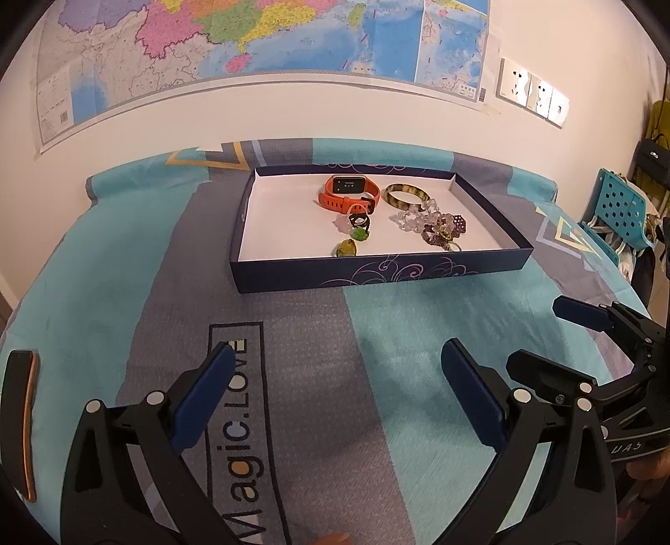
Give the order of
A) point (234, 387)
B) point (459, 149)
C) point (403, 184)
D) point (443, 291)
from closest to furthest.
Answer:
1. point (234, 387)
2. point (443, 291)
3. point (403, 184)
4. point (459, 149)

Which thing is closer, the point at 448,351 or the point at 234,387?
the point at 448,351

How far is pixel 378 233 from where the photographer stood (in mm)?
262

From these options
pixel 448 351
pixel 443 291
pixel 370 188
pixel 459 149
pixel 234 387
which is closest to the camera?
pixel 448 351

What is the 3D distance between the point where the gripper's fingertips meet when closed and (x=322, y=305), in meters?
0.062

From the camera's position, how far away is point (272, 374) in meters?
0.147

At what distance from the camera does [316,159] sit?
37.6cm

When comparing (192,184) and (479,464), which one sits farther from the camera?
(192,184)

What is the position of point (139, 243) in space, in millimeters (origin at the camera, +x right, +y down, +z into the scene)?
(-220, -29, 224)

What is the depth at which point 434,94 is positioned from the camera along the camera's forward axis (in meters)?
0.341

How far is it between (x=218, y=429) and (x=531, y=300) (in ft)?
0.940

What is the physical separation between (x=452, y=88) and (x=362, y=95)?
167 millimetres

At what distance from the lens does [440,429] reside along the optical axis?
0.408ft

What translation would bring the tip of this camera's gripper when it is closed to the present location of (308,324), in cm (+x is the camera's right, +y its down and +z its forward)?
(-1.9, 0.3, 4.6)

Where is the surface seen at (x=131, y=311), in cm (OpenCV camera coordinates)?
(-17.0, 3.4, 16.1)

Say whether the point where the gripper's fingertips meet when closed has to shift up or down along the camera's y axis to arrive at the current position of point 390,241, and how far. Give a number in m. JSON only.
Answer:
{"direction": "up", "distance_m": 0.064}

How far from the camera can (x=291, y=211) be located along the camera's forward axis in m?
0.277

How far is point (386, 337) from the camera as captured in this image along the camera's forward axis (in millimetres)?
174

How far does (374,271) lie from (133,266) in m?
0.232

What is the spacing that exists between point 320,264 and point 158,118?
38.5cm

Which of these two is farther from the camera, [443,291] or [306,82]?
[306,82]

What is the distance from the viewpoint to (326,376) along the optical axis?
0.150m

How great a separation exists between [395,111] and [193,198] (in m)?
0.338

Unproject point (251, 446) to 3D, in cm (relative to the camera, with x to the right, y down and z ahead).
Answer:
(-4.7, 9.6, 11.1)

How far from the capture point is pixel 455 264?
21.0 cm

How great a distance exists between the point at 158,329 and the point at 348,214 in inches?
8.46

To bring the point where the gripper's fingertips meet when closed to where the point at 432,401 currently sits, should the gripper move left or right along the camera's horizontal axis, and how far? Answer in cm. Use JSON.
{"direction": "right", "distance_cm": 6.0}
